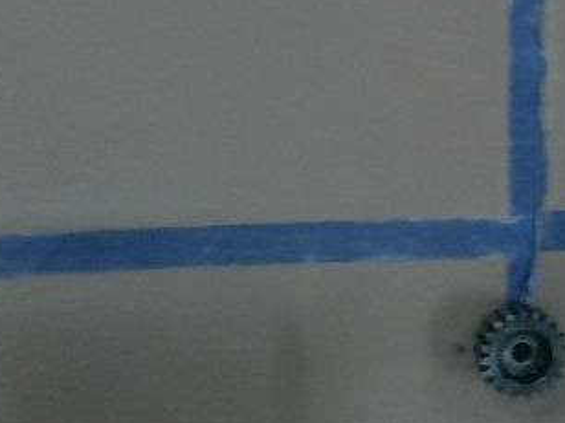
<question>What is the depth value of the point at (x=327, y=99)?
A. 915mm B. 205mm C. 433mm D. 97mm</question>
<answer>B.</answer>
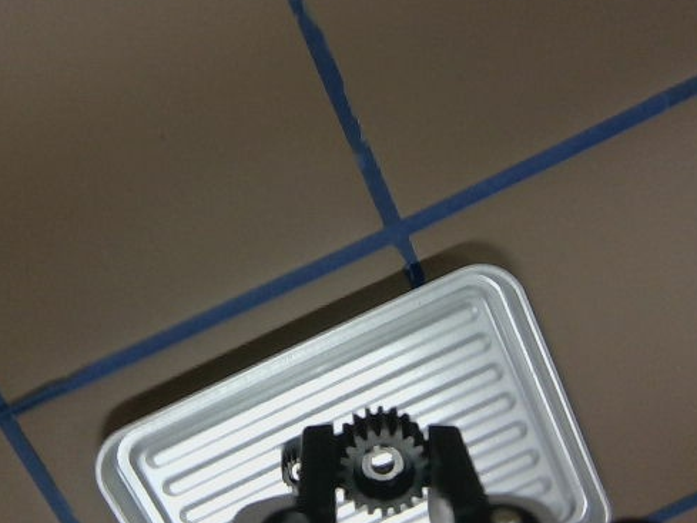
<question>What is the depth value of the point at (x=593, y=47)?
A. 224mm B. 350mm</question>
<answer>B.</answer>
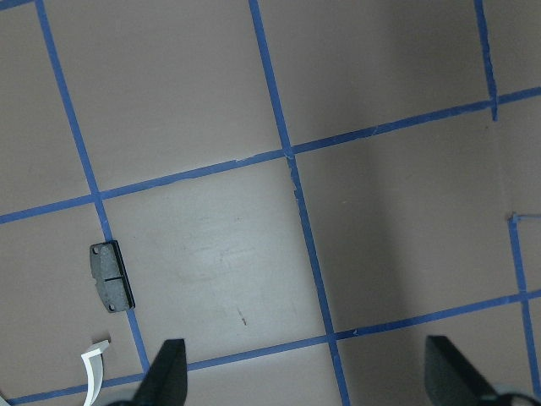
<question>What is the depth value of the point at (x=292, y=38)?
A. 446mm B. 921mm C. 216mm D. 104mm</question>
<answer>A.</answer>
